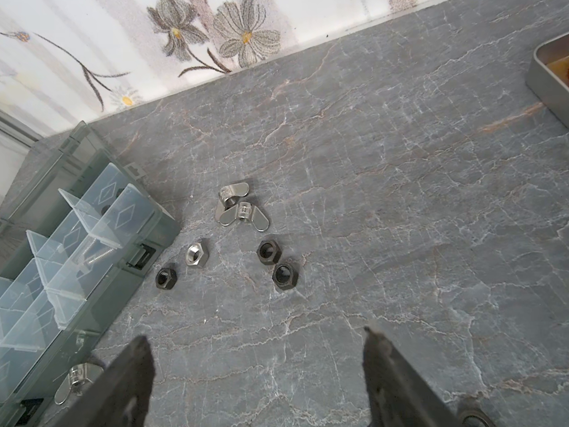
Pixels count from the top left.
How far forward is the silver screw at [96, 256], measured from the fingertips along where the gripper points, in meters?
0.242 m
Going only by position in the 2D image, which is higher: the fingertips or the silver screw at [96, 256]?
the silver screw at [96, 256]
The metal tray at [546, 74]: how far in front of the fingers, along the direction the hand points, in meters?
0.188 m
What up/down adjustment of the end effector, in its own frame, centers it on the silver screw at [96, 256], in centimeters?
down 16.8 cm
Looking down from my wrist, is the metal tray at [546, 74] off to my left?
nope
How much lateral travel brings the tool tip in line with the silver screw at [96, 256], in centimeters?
left 19.4 cm
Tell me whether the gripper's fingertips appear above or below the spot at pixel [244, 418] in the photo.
above
